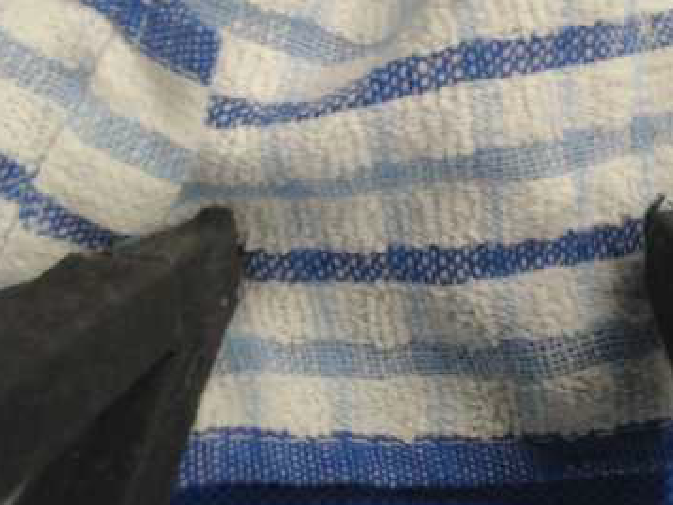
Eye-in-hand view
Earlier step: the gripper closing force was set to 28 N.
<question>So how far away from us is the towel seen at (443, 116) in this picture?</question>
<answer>Depth: 13.2 centimetres.</answer>
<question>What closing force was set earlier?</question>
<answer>The closing force was set to 28 N.</answer>
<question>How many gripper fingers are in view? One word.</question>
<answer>Two</answer>
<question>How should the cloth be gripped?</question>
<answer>Pinch a fold gently, avoid snagging loops.</answer>
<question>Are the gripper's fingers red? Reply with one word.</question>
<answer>Black</answer>
